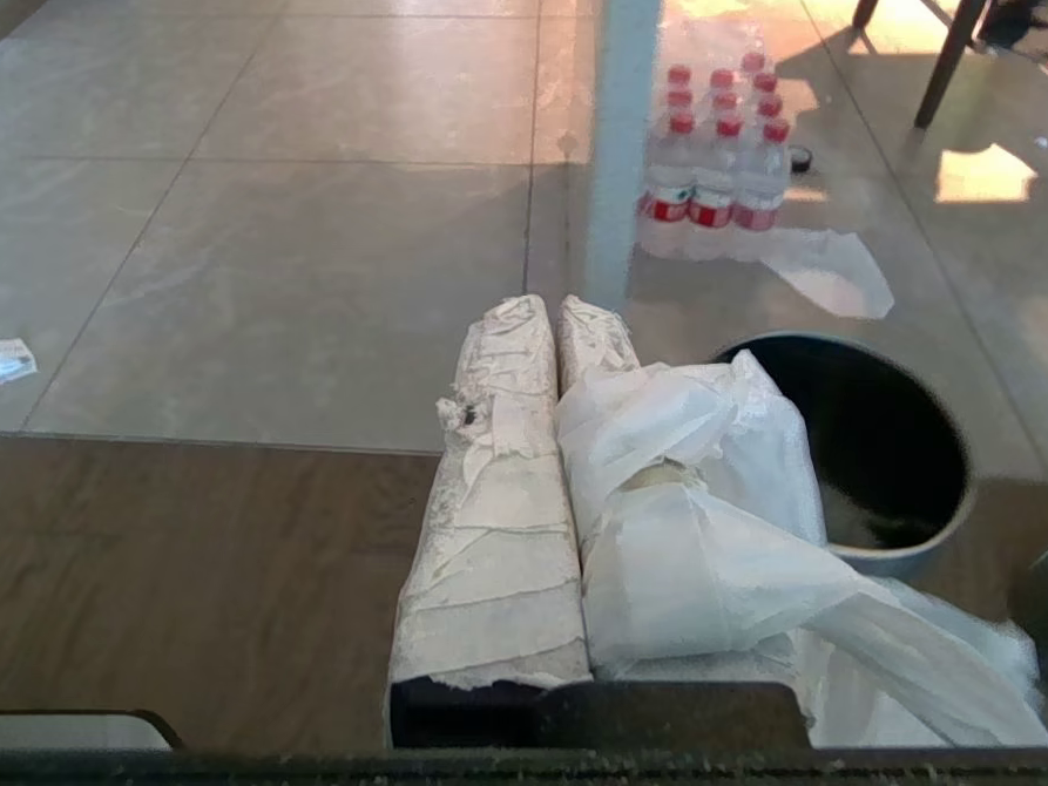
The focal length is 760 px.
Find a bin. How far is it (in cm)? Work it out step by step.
Location: (858, 445)
Edges: (796, 333), (936, 548)
Size in the image = sqrt((936 - 796)^2 + (548 - 333)^2) = 257 px
Real size ≈ 19.5 cm
Distance = focal length * real size / size in the image = 760 * 19.5 / 257 = 57.7 cm
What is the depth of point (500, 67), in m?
1.608
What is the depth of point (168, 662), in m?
0.757
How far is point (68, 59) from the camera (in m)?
1.679
